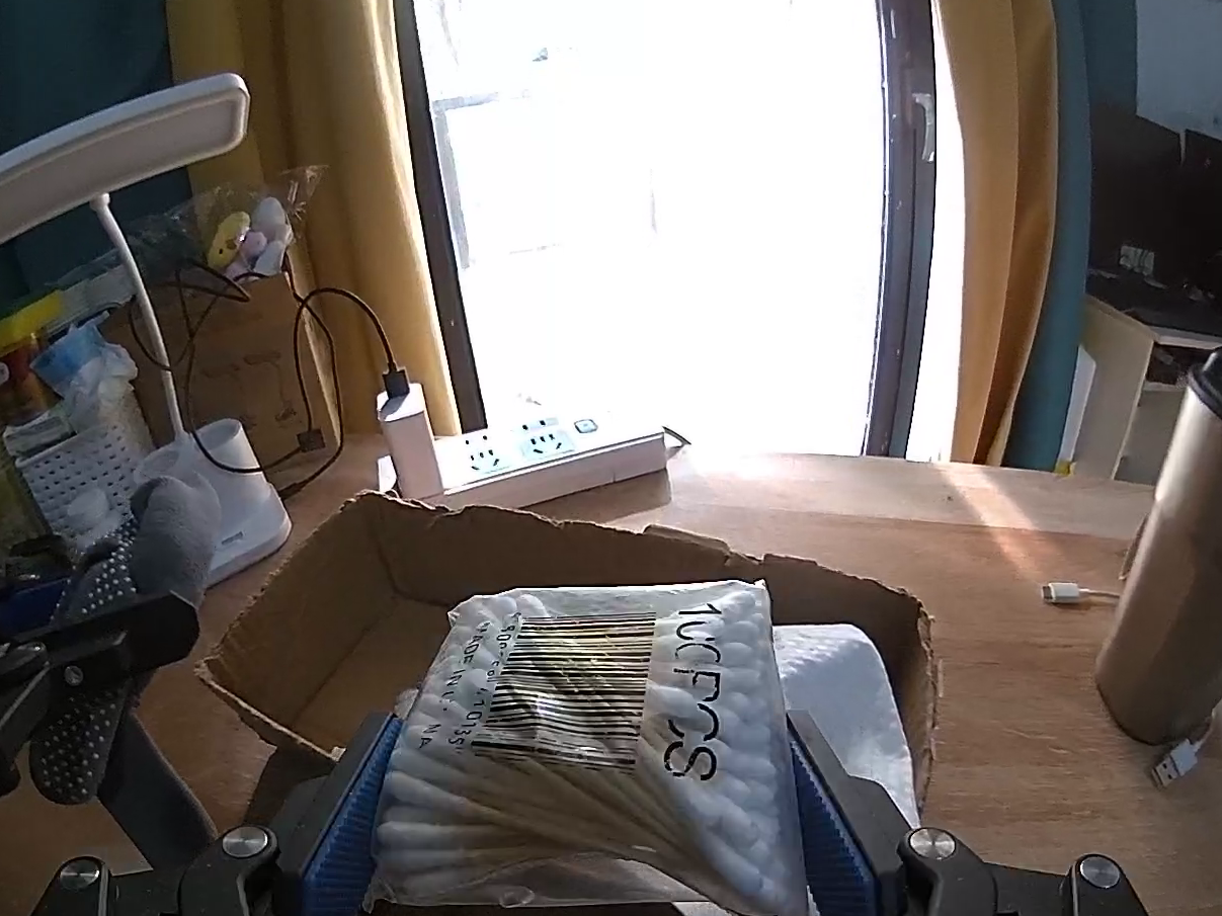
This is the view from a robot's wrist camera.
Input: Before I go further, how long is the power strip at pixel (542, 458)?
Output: I'd say 5.7 inches.
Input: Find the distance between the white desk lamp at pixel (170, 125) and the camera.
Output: About 6.9 inches from the camera.
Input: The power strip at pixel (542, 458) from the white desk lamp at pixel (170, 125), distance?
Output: It's about 11.3 inches.
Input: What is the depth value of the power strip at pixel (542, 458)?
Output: About 15.2 inches.
